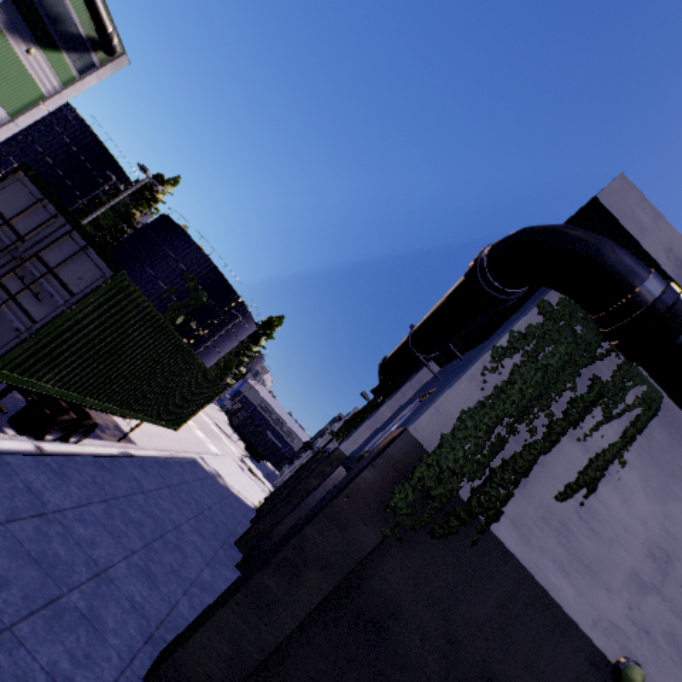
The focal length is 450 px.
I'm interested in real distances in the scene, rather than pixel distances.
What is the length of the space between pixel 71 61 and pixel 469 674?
45011 millimetres

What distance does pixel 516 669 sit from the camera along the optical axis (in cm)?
657

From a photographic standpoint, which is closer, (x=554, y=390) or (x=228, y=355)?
(x=554, y=390)

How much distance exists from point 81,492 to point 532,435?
27.3 ft

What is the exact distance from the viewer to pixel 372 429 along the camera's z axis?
55.1ft

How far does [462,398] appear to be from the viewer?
23.3 feet

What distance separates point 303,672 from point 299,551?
1.87 meters

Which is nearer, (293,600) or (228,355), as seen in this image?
(293,600)

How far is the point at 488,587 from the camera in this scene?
6.85 meters

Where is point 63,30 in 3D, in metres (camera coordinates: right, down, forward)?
(-19.16, -21.25, 34.77)

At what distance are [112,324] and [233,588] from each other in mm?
4884

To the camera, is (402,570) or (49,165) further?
(49,165)

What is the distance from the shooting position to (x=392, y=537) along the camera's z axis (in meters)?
6.91

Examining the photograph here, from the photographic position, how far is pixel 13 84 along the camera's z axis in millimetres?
34854

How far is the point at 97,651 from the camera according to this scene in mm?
5421

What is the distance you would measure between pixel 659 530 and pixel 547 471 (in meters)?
2.28

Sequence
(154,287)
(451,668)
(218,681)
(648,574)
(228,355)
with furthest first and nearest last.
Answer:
1. (228,355)
2. (154,287)
3. (648,574)
4. (451,668)
5. (218,681)

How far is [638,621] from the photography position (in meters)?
6.96

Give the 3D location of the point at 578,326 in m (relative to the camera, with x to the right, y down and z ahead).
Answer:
(4.07, -0.22, 7.66)

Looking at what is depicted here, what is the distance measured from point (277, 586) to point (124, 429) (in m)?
12.3

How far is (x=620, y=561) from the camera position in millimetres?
7184

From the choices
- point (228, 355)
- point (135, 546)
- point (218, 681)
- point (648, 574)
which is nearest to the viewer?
point (218, 681)

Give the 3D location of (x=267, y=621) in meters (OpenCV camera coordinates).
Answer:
(-1.01, 3.90, 5.98)
